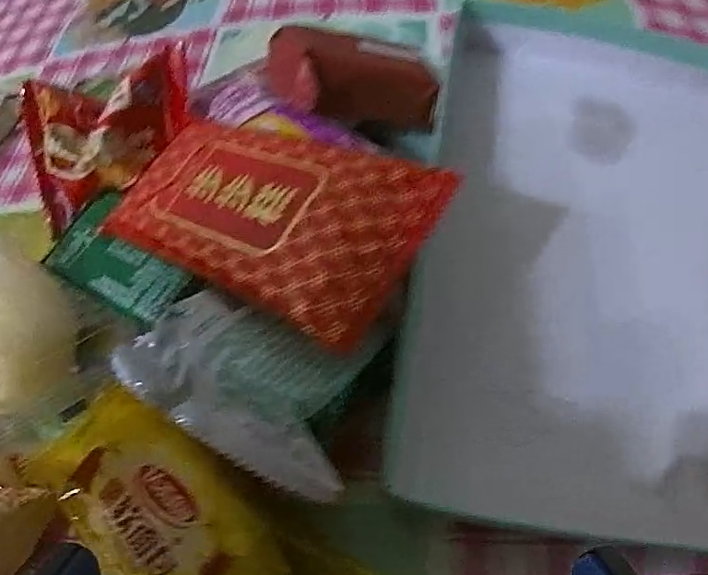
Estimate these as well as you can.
Given 3.5 in, is the tray at (690, 322) nearer the camera than that?
(a) Yes
(b) No
Answer: b
Pixel (29, 246) or pixel (347, 489), which one's closer?
(a) pixel (347, 489)
(b) pixel (29, 246)
Answer: a
Find the real distance, not the image one, between the yellow pack at (173, 544) and pixel (347, 489).
(a) 7.4 in
(b) 2.4 in
(c) 3.5 in
(d) 5.1 in
Answer: b
Find the depth of the yellow pack at (173, 544).
(a) 2.5 in
(b) 1.3 in
(c) 5.0 in
(d) 0.6 in
Answer: c
